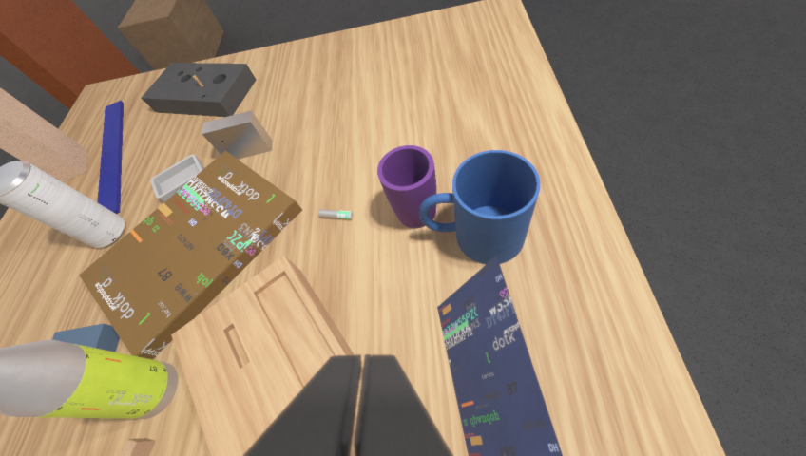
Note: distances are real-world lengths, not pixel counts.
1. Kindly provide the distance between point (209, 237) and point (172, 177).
About 174 mm
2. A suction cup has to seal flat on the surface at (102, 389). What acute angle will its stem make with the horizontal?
About 0 deg
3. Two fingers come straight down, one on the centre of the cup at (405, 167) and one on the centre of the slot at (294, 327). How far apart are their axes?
About 190 mm
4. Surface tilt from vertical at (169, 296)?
About 90 deg
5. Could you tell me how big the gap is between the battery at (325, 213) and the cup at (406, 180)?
About 56 mm
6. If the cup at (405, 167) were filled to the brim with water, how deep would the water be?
About 82 mm
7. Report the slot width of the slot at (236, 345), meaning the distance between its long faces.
About 11 mm
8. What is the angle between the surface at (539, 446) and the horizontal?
About 61 deg
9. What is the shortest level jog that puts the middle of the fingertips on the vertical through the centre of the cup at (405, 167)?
About 215 mm
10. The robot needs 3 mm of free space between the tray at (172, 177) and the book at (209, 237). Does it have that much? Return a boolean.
True
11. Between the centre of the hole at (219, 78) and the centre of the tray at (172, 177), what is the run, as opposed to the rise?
About 197 mm
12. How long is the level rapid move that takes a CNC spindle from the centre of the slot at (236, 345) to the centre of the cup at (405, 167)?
About 240 mm
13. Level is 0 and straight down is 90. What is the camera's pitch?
About 59 deg
